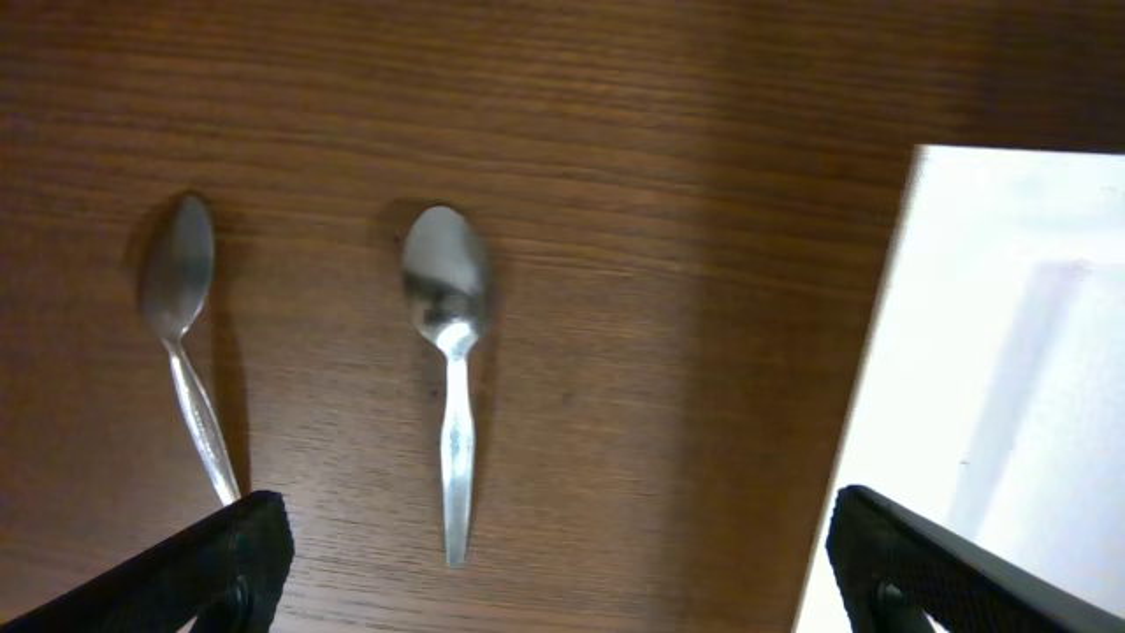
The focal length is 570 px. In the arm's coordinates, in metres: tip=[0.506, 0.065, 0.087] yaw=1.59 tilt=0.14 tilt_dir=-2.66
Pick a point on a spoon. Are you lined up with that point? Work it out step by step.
Spoon: pixel (447, 278)
Where the gripper would land: (581, 326)
Gap right in the picture ~ -0.043 m
Gap up in the picture ~ 0.016 m
Picture right, in the arm's axes = (cos(yaw), sin(yaw)) = (cos(1.59), sin(1.59)) = (-0.019, 1.000)
Picture up, in the arm's axes = (-sin(yaw), cos(yaw)) = (-1.000, -0.019)
Move = gap right * picture right + gap up * picture up = -0.043 * (-0.019, 1.000) + 0.016 * (-1.000, -0.019) = (-0.015, -0.043) m
Goal = tip + move = (0.506, 0.065) + (-0.015, -0.043) = (0.491, 0.022) m
Distance to move = sqrt((-0.015)**2 + (-0.043)**2) = 0.046 m
Lined up (within 0.02 m)? 0.046 >= 0.02, so no
